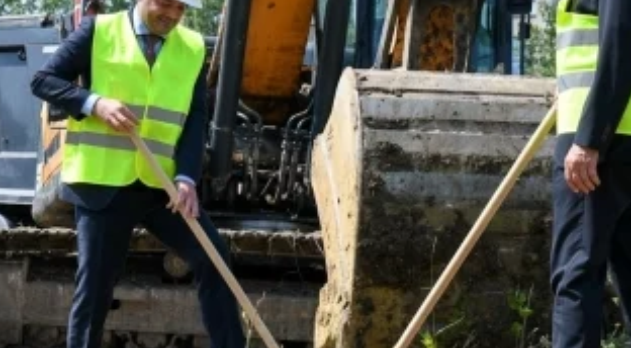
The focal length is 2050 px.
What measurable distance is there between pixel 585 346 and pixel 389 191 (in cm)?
214

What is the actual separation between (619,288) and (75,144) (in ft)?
8.52

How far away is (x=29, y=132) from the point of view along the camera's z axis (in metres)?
16.8

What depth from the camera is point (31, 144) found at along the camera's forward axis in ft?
55.1

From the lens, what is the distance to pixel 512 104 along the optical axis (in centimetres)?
862

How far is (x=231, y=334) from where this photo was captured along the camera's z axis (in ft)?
28.0

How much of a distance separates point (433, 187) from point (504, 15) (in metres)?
4.46

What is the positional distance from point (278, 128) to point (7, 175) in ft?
17.7

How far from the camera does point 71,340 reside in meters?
8.28

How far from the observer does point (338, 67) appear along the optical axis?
1161 centimetres

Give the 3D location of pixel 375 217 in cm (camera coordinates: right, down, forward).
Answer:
(25, 18, 846)

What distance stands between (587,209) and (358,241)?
2.06m

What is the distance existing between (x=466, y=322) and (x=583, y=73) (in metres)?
2.26

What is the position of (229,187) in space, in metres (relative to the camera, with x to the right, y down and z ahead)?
(-0.50, 0.08, 11.87)

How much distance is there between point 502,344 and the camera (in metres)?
8.68

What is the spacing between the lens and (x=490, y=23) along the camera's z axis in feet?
42.1

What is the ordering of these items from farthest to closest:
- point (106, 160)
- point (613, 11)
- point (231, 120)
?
point (231, 120)
point (106, 160)
point (613, 11)

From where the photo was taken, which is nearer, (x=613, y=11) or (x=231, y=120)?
(x=613, y=11)

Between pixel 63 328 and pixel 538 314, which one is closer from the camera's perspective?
pixel 538 314

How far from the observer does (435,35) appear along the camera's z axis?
9.47 metres

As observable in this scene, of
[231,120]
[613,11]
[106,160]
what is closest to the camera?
[613,11]

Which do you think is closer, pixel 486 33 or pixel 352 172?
pixel 352 172

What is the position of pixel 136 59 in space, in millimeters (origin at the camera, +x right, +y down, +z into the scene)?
(-734, -469, 8411)
